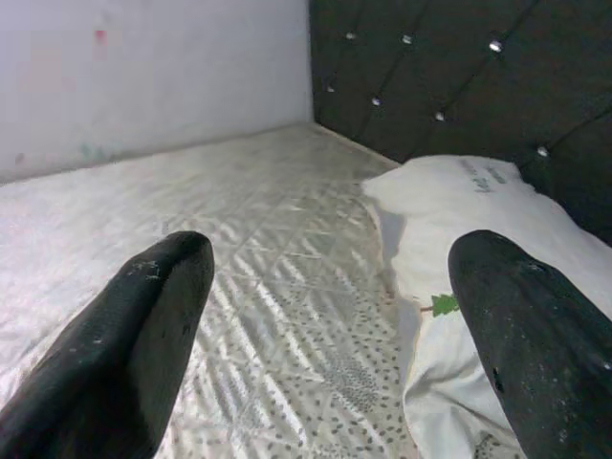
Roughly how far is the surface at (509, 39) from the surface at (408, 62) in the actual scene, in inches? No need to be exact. 11 inches
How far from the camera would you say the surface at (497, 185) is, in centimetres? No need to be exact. 65 centimetres
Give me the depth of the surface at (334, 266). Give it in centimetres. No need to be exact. 77 centimetres
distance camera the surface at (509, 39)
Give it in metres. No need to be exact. 0.78 metres
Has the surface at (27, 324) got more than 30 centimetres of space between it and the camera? yep
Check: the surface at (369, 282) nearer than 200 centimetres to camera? yep
